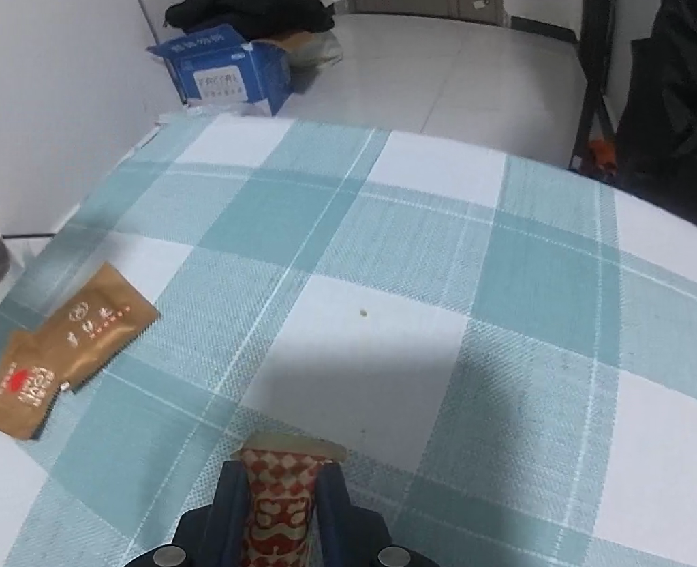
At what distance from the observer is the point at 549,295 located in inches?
6.95

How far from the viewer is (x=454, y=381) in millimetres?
155

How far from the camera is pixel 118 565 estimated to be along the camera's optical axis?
11.5 centimetres

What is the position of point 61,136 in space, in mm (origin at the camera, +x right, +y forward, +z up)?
(-669, 812, 400)

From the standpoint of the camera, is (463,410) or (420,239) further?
(420,239)

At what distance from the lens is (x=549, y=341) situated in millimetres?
162

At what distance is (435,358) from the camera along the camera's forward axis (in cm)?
16.2

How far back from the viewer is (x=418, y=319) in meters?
0.17

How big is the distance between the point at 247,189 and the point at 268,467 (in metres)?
0.18

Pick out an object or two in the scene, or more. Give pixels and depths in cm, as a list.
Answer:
- red-and-white checked snack packet [277, 531]: 9.6 cm
- teal-and-white checked tablecloth [511, 275]: 18.5 cm

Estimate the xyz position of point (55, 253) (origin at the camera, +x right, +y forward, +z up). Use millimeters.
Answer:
(-196, 237, 30)

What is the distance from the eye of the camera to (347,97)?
1257 millimetres

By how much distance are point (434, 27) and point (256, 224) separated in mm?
2067

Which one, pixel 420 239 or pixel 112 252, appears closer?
pixel 420 239

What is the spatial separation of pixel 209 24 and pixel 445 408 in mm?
1175

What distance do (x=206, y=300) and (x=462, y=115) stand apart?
1.14 metres

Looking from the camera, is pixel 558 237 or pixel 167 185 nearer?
pixel 558 237

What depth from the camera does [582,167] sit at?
0.86m
